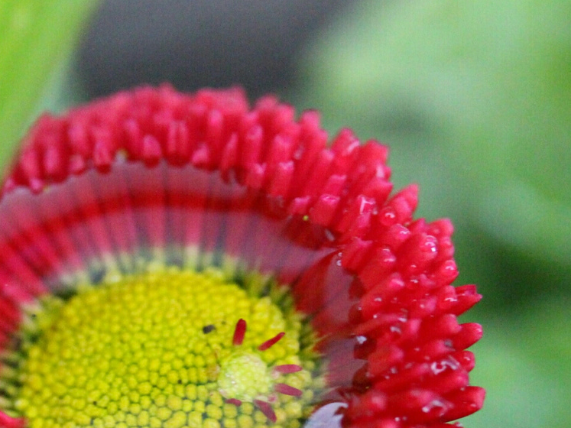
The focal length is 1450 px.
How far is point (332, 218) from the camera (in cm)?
6.3
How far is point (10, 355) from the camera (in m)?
0.068
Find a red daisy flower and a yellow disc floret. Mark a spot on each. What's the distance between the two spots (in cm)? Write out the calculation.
Red daisy flower: pixel (165, 389), depth ≈ 6.2 cm
Yellow disc floret: pixel (161, 379), depth ≈ 6.3 cm
Difference in the image plane ≈ 0.0 cm
Depth difference = 6.3 − 6.2 = 0.1 cm
Total distance = √(difference in the image plane² + depth difference²) = √(0.0² + 0.1²) = 0.1 cm
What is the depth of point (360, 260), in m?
0.061
